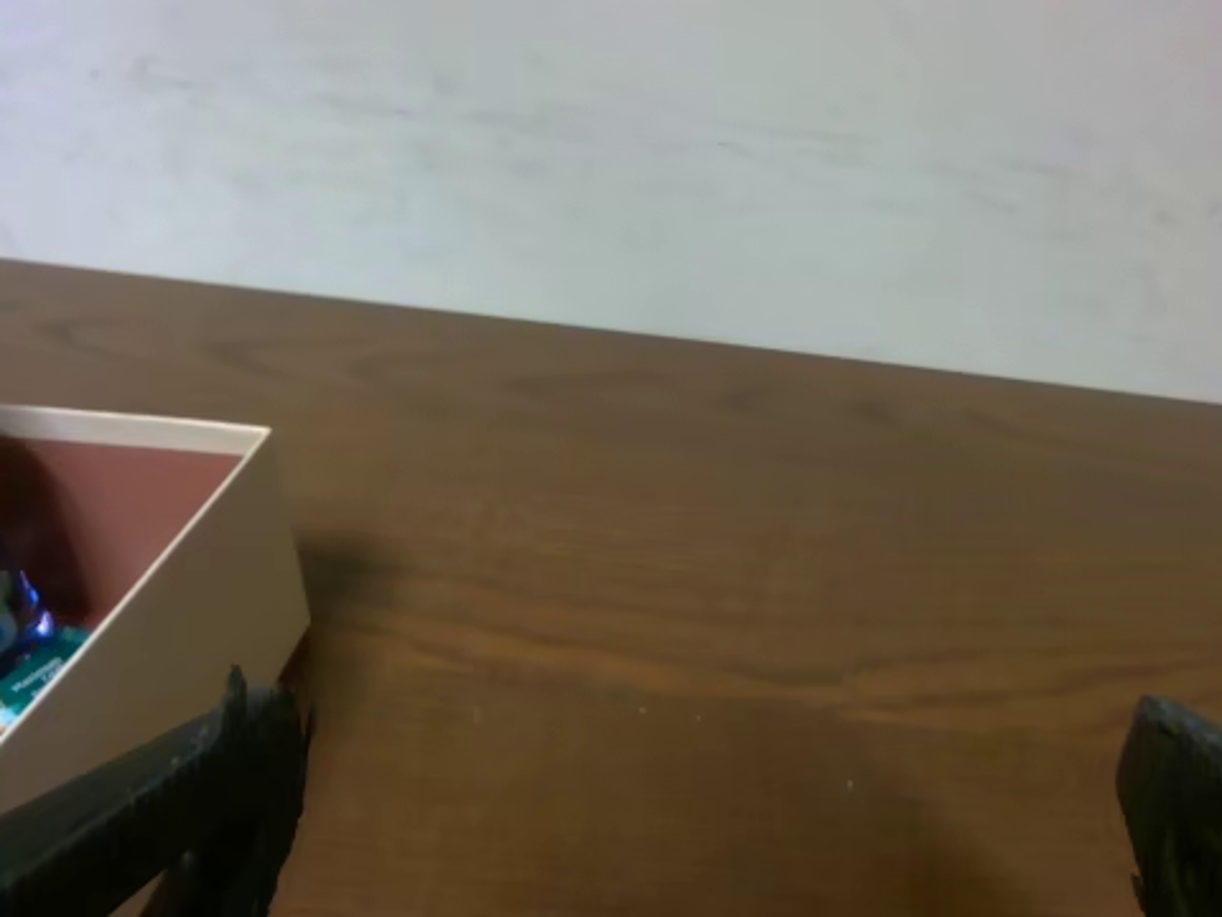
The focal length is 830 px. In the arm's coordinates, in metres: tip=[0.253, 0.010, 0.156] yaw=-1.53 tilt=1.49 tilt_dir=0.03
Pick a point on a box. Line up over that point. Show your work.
Box: at (138, 500)
Spot straight below the gripper: below the picture
Offset right in the picture: about -0.206 m
Offset up in the picture: about 0.189 m
Picture right, in the arm's axes = (cos(yaw), sin(yaw)) = (cos(-1.53), sin(-1.53)) = (0.041, -0.999)
Picture up, in the arm's axes = (-sin(yaw), cos(yaw)) = (0.999, 0.041)
Move = offset right * picture right + offset up * picture up = -0.206 * (0.041, -0.999) + 0.189 * (0.999, 0.041) = (0.180, 0.214) m
Goal = tip + move = (0.253, 0.010) + (0.180, 0.214) = (0.433, 0.224) m
Distance to move = sqrt(0.180^2 + 0.214^2) = 0.280 m
Lined up already (within 0.02 m)? 0.280 >= 0.02, so no
